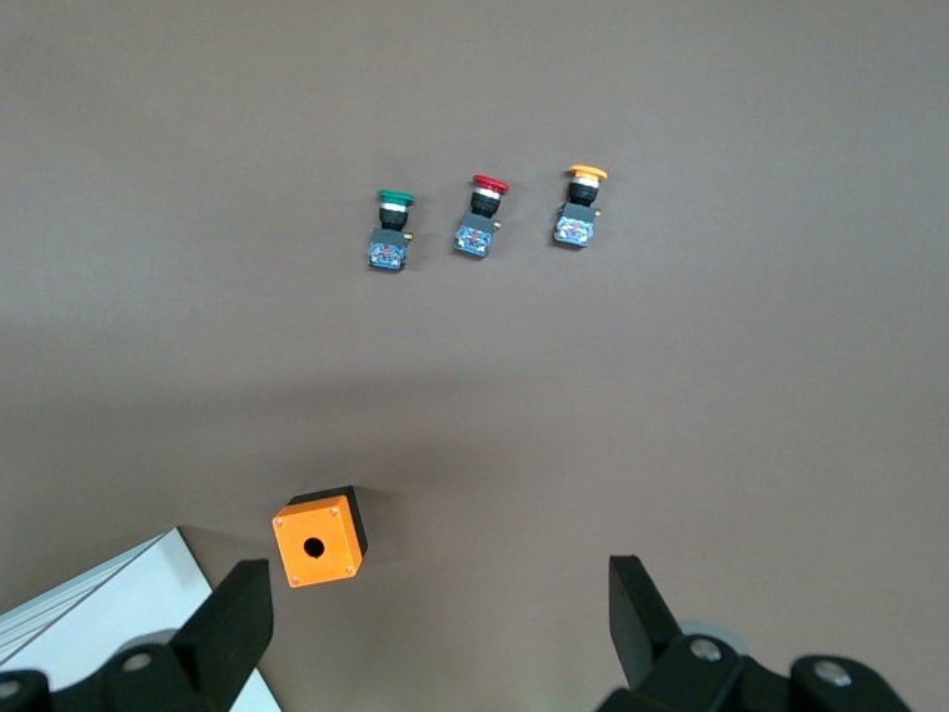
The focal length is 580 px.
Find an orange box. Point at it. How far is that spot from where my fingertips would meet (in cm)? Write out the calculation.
Where the fingertips would meet: at (440, 567), depth ≈ 16.4 cm
Orange box: at (318, 530), depth ≈ 58.8 cm
Ahead = object depth - fingertip depth = 58.8 - 16.4 = 42.4 cm
Right of the fingertips ≈ -15.4 cm
Down from the fingertips ≈ 11.7 cm
Total distance = sqrt(ahead^2 + right^2 + down^2) = sqrt(42.4^2 + (-15.4)^2 + 11.7^2) = 46.6 cm
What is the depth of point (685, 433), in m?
0.63
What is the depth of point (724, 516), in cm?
63.8
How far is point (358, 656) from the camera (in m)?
0.67
